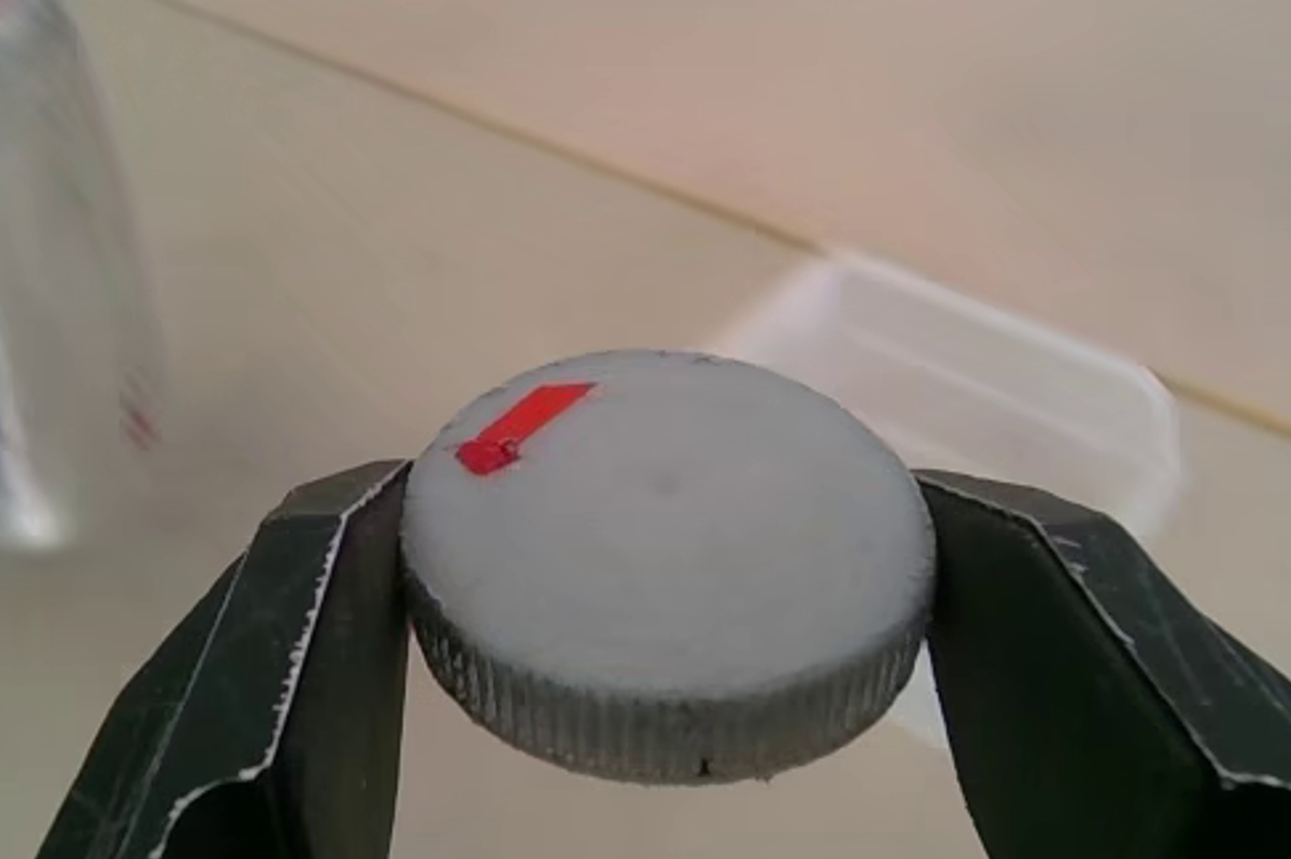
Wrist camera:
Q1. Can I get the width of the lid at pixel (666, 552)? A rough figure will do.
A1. 45 mm.

